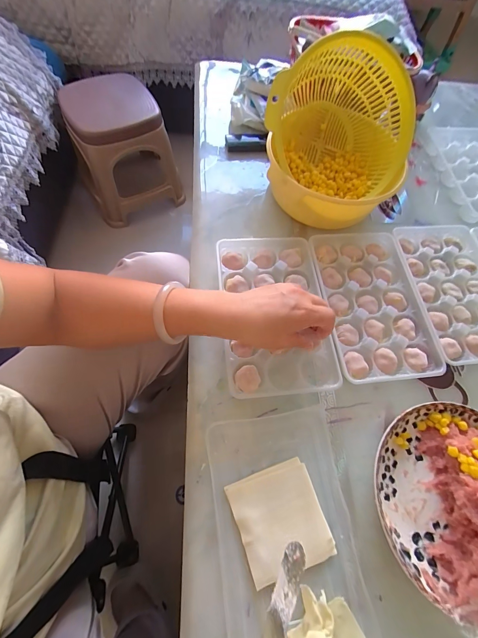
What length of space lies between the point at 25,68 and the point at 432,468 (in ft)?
3.88

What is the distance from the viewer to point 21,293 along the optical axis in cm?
27.2

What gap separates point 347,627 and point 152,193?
103.9 centimetres

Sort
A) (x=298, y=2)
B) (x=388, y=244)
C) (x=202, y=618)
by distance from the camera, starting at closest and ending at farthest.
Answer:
(x=202, y=618), (x=388, y=244), (x=298, y=2)

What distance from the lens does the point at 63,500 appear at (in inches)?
13.43

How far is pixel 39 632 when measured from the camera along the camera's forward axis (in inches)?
11.96

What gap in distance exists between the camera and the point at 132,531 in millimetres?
633

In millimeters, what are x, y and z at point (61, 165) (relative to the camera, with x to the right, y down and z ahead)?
(-522, -451, 830)

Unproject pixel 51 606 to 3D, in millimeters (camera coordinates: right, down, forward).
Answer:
(-212, 326, 319)

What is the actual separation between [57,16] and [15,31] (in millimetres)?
201

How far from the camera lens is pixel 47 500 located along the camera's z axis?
1.056 ft

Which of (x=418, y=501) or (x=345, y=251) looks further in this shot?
(x=345, y=251)

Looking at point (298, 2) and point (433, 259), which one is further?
point (298, 2)

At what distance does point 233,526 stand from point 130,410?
1.576ft

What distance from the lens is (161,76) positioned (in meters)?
0.93

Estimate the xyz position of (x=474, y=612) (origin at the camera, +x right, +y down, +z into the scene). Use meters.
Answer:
(0.209, 0.260, 0.250)

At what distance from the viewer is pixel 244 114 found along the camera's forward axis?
1.721ft

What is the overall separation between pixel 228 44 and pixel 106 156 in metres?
0.53

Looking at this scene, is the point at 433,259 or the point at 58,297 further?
the point at 433,259

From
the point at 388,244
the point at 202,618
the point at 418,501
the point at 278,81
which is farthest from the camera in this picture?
the point at 388,244

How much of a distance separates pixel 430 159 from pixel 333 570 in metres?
0.71

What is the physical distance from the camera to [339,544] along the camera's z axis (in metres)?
0.30

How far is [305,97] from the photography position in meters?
0.46
